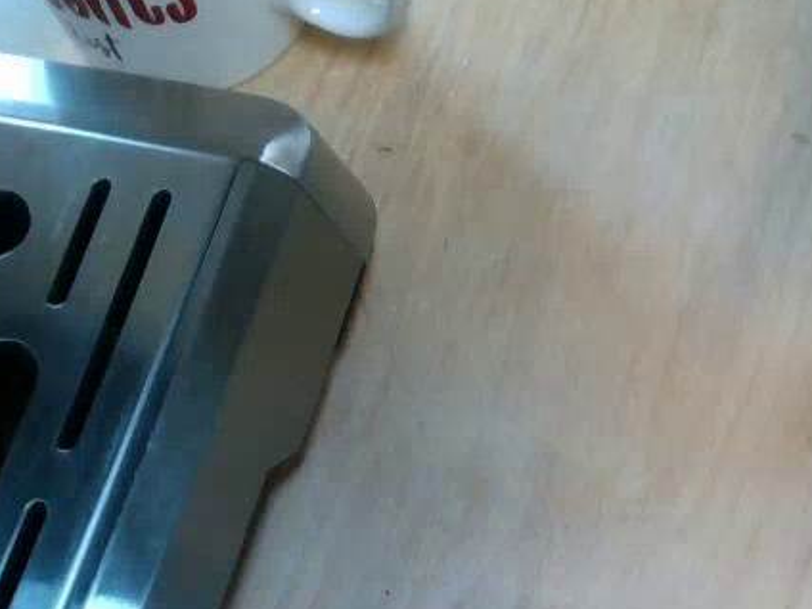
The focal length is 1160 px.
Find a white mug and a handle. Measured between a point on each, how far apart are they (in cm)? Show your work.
White mug: pixel (198, 29), depth ≈ 33.2 cm
Handle: pixel (330, 10), depth ≈ 34.0 cm
Difference in the image plane ≈ 3.8 cm
Depth difference = 34.0 − 33.2 = 0.8 cm
Distance = √(difference in the image plane² + depth difference²) = √(3.8² + 0.8²) = 3.9 cm
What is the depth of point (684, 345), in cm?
31.0
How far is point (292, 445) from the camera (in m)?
0.292
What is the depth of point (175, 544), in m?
0.256
